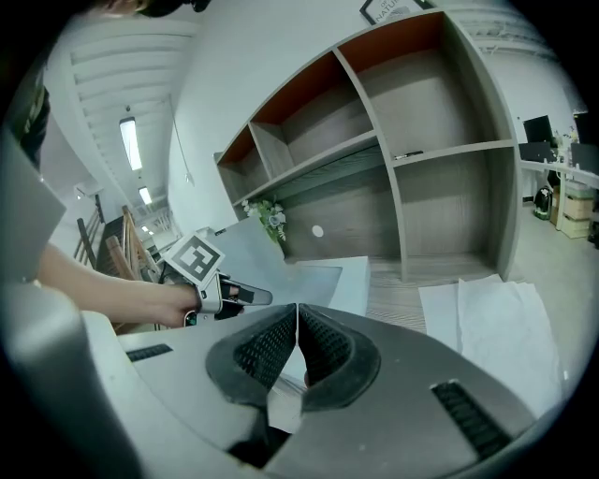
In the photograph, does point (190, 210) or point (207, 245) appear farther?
point (190, 210)

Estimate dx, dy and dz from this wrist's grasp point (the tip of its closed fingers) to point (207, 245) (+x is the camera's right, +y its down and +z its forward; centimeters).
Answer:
(-13.1, -4.0, 8.0)

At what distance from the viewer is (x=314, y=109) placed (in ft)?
1.133

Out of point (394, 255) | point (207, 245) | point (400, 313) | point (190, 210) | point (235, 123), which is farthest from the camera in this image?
point (190, 210)

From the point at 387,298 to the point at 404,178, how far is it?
30.2 centimetres

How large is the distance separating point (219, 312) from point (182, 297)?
0.055m

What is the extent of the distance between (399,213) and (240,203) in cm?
56.6

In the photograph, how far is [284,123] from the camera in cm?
42.1

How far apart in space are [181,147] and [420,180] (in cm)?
201.0

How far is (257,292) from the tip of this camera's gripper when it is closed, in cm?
15.3

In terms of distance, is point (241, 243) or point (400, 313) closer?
point (400, 313)

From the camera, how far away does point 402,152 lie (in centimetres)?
27.2

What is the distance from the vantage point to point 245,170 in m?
0.640

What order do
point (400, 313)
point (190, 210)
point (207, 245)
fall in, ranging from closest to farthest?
point (207, 245)
point (400, 313)
point (190, 210)

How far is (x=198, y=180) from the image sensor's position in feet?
3.573

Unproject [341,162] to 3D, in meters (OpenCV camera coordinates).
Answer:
(0.115, -0.214, 0.369)

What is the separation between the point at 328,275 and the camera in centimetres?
40.0

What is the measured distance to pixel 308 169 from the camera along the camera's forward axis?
0.388 metres

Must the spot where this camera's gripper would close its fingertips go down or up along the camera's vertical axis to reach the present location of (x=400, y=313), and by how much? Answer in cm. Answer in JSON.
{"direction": "down", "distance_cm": 10.1}

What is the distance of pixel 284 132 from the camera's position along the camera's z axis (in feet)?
1.441

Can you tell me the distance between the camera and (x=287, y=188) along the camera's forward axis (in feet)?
1.716

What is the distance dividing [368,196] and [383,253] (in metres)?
0.191

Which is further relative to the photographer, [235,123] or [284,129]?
[235,123]

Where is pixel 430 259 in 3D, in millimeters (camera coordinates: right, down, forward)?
(364, 64, 310)

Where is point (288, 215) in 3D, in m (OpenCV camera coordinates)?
(-0.053, -0.092, 0.608)

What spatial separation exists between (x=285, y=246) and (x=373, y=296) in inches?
19.30

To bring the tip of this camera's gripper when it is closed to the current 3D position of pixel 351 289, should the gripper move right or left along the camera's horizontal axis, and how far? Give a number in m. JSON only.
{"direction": "right", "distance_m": 0.112}
